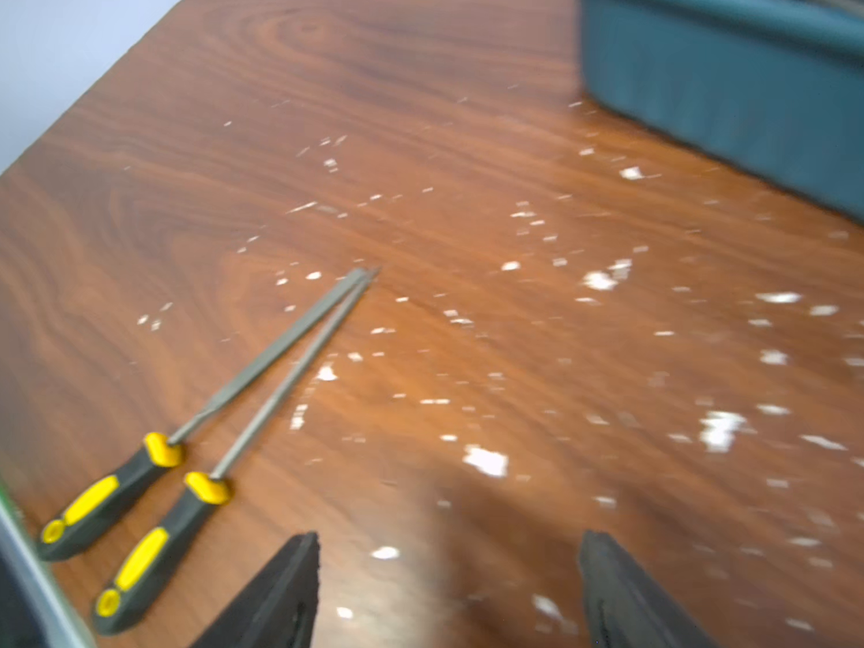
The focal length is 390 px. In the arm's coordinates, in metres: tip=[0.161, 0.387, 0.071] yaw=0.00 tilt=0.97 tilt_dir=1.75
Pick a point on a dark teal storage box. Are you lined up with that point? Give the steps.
Dark teal storage box: pixel (825, 100)
Going straight down, the gripper lands at: (461, 557)
Error right in the picture ≈ 0.136 m
Error up in the picture ≈ 0.127 m
Picture right, in the arm's axes = (cos(yaw), sin(yaw)) = (cos(0.00), sin(0.00)) = (1.000, 0.000)
Picture up, in the arm's axes = (-sin(yaw), cos(yaw)) = (0.000, 1.000)
Move = error right · picture right + error up · picture up = 0.136 · (1.000, 0.000) + 0.127 · (0.000, 1.000) = (0.136, 0.127) m
Target = tip + move = (0.161, 0.387) + (0.136, 0.127) = (0.297, 0.514) m
Length of the move = √(0.136² + 0.127²) = 0.186 m
Lined up (within 0.02 m)? 0.186 ≥ 0.02, so no
